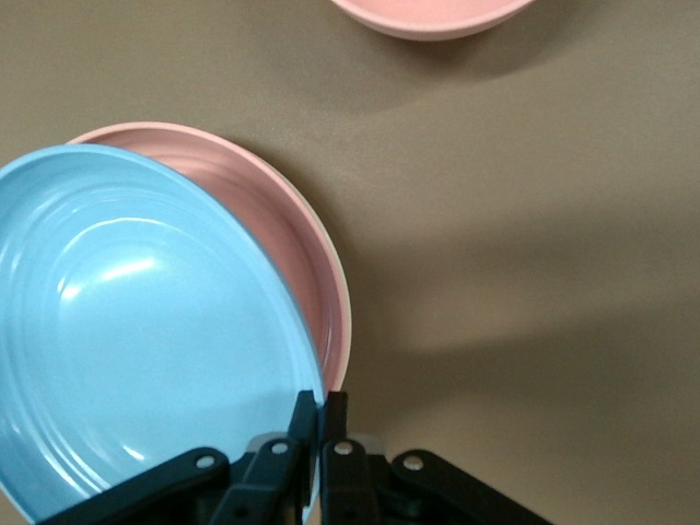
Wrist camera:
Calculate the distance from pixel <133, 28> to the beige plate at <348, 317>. 0.205 m
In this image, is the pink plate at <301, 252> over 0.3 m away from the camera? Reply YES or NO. NO
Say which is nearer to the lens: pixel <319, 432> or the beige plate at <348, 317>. Pixel <319, 432>
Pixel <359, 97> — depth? 0.223 m
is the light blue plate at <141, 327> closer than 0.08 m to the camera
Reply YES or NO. NO
